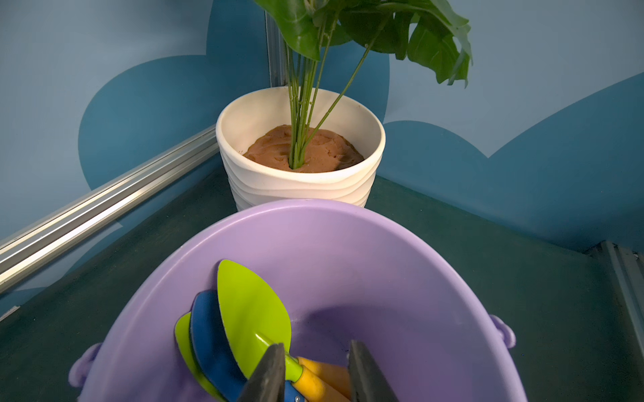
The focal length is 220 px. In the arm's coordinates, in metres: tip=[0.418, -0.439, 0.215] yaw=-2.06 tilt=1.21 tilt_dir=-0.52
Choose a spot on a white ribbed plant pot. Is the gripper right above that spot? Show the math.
White ribbed plant pot: at (300, 188)
Spot straight below the gripper: (307, 392)
Offset right in the picture ≈ -0.014 m
Offset up in the picture ≈ 0.139 m
Picture right, in the arm's axes = (cos(yaw), sin(yaw)) = (cos(-2.06), sin(-2.06)) = (-0.470, -0.883)
Picture up, in the arm's axes = (-sin(yaw), cos(yaw)) = (0.883, -0.470)
Move = offset right · picture right + offset up · picture up = -0.014 · (-0.470, -0.883) + 0.139 · (0.883, -0.470) = (0.129, -0.053) m
Goal = tip + move = (0.418, -0.439) + (0.129, -0.053) = (0.547, -0.492) m
Length of the move = √(0.129² + (-0.053)²) = 0.139 m
Lined up (within 0.02 m)? 0.139 ≥ 0.02, so no
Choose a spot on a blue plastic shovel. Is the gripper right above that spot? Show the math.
Blue plastic shovel: at (209, 341)
Spot straight below the gripper: (307, 392)
Offset right in the picture ≈ -0.067 m
Offset up in the picture ≈ 0.018 m
Picture right, in the arm's axes = (cos(yaw), sin(yaw)) = (cos(-2.06), sin(-2.06)) = (-0.470, -0.883)
Picture up, in the arm's axes = (-sin(yaw), cos(yaw)) = (0.883, -0.470)
Move = offset right · picture right + offset up · picture up = -0.067 · (-0.470, -0.883) + 0.018 · (0.883, -0.470) = (0.047, 0.051) m
Goal = tip + move = (0.418, -0.439) + (0.047, 0.051) = (0.465, -0.388) m
Length of the move = √(0.047² + 0.051²) = 0.069 m
Lined up (within 0.02 m)? 0.069 ≥ 0.02, so no
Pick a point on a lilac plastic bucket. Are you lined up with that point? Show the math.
Lilac plastic bucket: at (348, 250)
Spot straight below the gripper: (307, 392)
Offset right in the picture ≈ 0.031 m
Offset up in the picture ≈ 0.087 m
Picture right, in the arm's axes = (cos(yaw), sin(yaw)) = (cos(-2.06), sin(-2.06)) = (-0.470, -0.883)
Picture up, in the arm's axes = (-sin(yaw), cos(yaw)) = (0.883, -0.470)
Move = offset right · picture right + offset up · picture up = 0.031 · (-0.470, -0.883) + 0.087 · (0.883, -0.470) = (0.062, -0.068) m
Goal = tip + move = (0.418, -0.439) + (0.062, -0.068) = (0.480, -0.507) m
Length of the move = √(0.062² + (-0.068)²) = 0.092 m
Lined up (within 0.02 m)? 0.092 ≥ 0.02, so no
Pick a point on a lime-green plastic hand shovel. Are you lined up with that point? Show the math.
Lime-green plastic hand shovel: at (254, 313)
Spot straight below the gripper: (307, 392)
Offset right in the picture ≈ -0.043 m
Offset up in the picture ≈ 0.037 m
Picture right, in the arm's axes = (cos(yaw), sin(yaw)) = (cos(-2.06), sin(-2.06)) = (-0.470, -0.883)
Picture up, in the arm's axes = (-sin(yaw), cos(yaw)) = (0.883, -0.470)
Move = offset right · picture right + offset up · picture up = -0.043 · (-0.470, -0.883) + 0.037 · (0.883, -0.470) = (0.053, 0.021) m
Goal = tip + move = (0.418, -0.439) + (0.053, 0.021) = (0.471, -0.418) m
Length of the move = √(0.053² + 0.021²) = 0.057 m
Lined up (within 0.02 m)? 0.057 ≥ 0.02, so no
